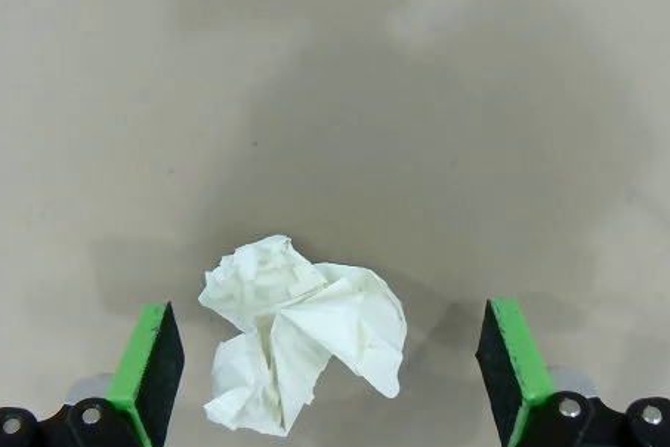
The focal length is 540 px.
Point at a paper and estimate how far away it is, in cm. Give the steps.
Position in the image: (302, 313)
Edges: (234, 338), (406, 329)
Span in pixels = √((406 - 234)² + (338 - 329)²) = 172 px
True span ≈ 4.2 cm
Depth = focal length · true span / span in pixels = 540 · 4.2 / 172 = 13.2 cm
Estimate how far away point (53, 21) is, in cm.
13.2
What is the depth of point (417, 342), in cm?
15.8
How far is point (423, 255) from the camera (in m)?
0.147
